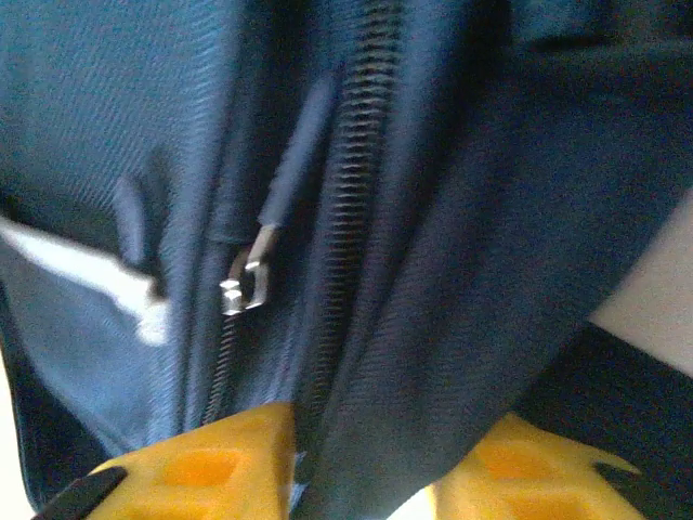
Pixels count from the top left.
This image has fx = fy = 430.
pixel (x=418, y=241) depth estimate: 71mm
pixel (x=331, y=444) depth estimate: 78mm
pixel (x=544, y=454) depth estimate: 68mm
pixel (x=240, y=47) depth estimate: 83mm
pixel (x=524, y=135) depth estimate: 66mm
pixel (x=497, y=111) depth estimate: 66mm
